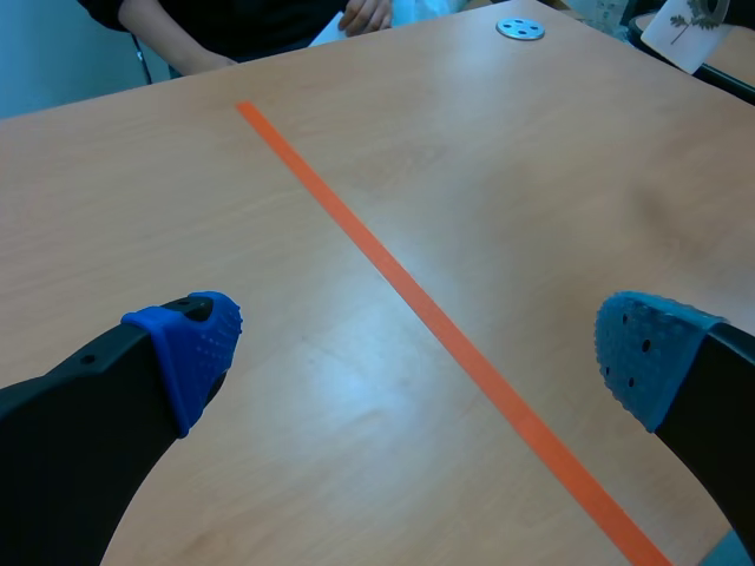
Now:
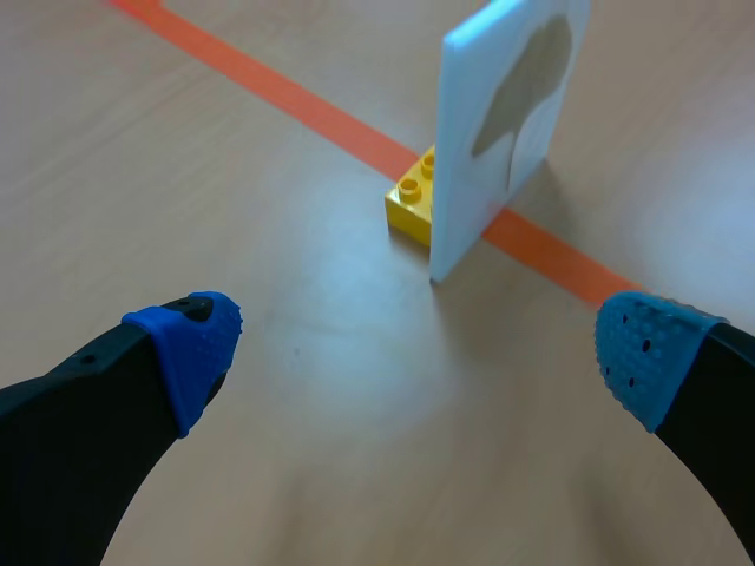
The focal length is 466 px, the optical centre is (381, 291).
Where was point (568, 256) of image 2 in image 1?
[462, 343]
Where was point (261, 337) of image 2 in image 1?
[294, 338]
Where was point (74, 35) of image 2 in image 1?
[240, 152]
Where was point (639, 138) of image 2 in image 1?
[525, 294]
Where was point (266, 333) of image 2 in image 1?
[297, 336]
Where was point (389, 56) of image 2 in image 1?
[407, 212]
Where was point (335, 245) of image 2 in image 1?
[345, 304]
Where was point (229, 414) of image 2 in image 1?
[267, 369]
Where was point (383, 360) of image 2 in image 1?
[351, 366]
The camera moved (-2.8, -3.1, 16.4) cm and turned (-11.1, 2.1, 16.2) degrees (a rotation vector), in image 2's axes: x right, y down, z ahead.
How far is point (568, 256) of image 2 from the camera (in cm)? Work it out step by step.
Same point in image 1: (462, 343)
Lens distortion: small
Without the rotation = (462, 343) rotated by (11.1, -2.1, -16.2) degrees = (443, 231)
Disparity in x = 443 - 568 = -125 px
Pixels from centre = 443 - 381 = 62 px
Depth = (focal length * move right - pixels from centre * move ahead) / disparity = (466 * (-2.8) - 62 * 16.4) / (-125) = (-1304.8 - 1016.8) / (-125) = -2321.6 / (-125) = 18.6 cm
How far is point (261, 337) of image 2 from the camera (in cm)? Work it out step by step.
Same point in image 1: (294, 338)
Lens distortion: small
Without the rotation = (294, 338) rotated by (11.1, -2.1, -16.2) degrees = (281, 274)
Disparity in y = 274 - 337 = -63 px
Pixels from centre = 274 - 291 = -17 px
Depth = (focal length * move down - pixels from centre * move ahead) / disparity = (466 * (-3.1) - (-17) * 16.4) / (-63) = (-1444.6 - (-278.8)) / (-63) = -1165.8 / (-63) = 18.5 cm
